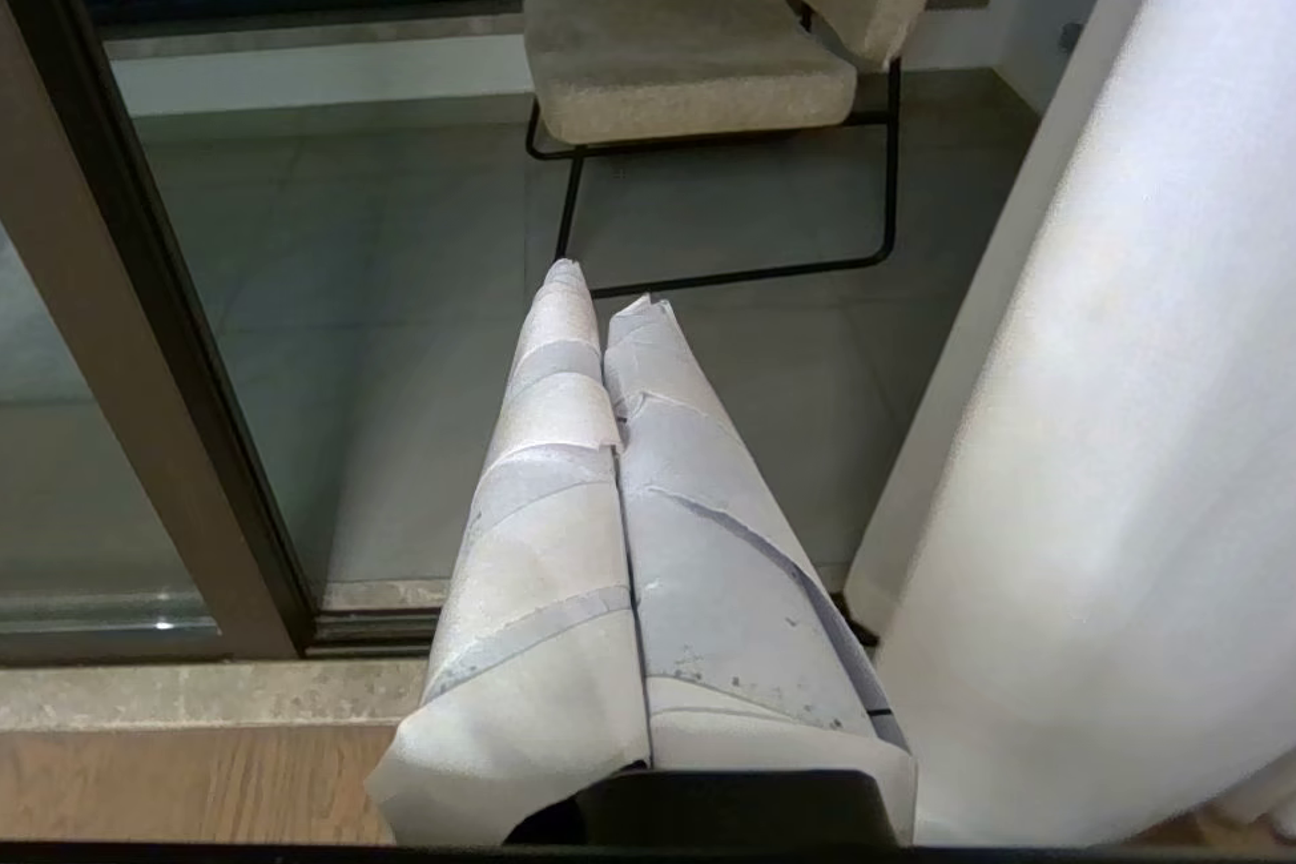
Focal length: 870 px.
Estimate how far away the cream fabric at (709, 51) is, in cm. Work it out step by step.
Real span ~ 52.0 cm
Endpoints: (529, 65), (818, 43)
Apparent span = sqrt((818 - 529)**2 + (65 - 43)**2) = 290 px
Distance = focal length * real span / apparent span = 870 * 52.0 / 290 = 156.0 cm
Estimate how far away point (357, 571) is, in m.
1.26
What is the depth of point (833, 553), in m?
1.24
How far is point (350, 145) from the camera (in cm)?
214.6
